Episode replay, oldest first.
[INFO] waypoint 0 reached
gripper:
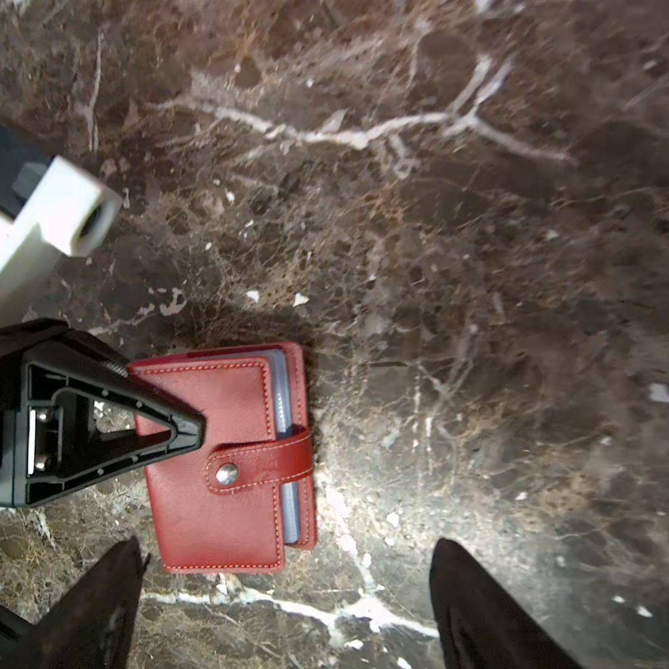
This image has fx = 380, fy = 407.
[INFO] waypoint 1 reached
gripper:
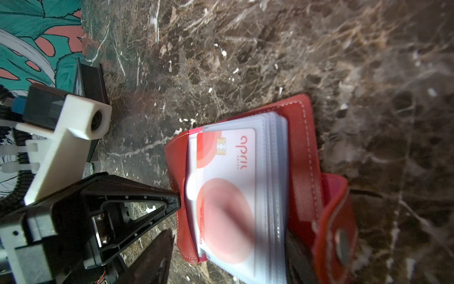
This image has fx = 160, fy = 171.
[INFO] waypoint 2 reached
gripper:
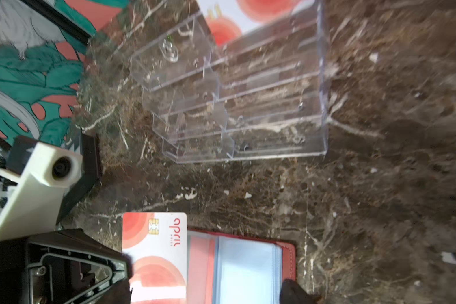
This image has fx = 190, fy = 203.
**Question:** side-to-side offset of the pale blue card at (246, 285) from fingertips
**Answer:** The left-right offset of the pale blue card at (246, 285) with respect to the end effector is 4.5 centimetres right.

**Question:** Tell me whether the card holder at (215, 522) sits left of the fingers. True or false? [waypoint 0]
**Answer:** True

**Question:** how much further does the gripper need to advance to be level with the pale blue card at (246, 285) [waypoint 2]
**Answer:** Looking down the gripper's axis, the fingertips are behind the pale blue card at (246, 285) by 6.9 centimetres.

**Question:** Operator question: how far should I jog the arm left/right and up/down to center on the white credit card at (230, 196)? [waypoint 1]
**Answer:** The in-plane displacement between the gripper axis and the white credit card at (230, 196) amounts to 0.4 centimetres right and 1.9 centimetres up.

